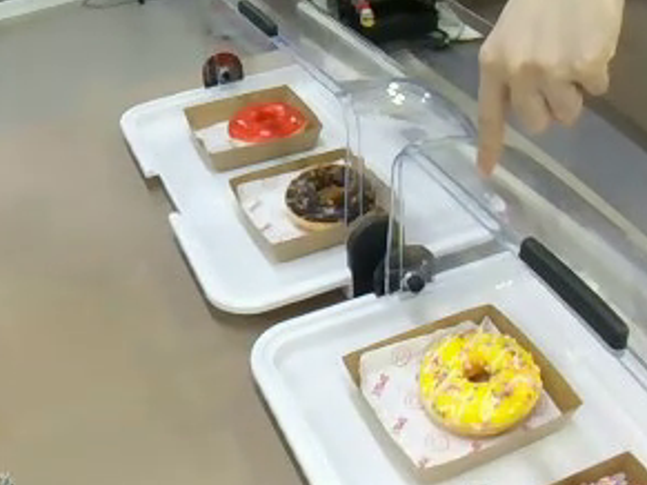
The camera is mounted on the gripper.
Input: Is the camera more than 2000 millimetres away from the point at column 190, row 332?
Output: no
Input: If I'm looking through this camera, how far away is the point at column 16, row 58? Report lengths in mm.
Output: approximately 3517 millimetres
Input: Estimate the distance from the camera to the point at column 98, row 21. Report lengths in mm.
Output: approximately 3836 millimetres
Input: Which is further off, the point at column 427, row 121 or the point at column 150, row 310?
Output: the point at column 150, row 310
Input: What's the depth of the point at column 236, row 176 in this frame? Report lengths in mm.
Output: approximately 906 millimetres
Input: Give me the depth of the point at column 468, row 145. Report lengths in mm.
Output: approximately 586 millimetres
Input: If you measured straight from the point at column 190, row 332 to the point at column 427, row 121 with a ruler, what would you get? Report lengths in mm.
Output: approximately 281 millimetres
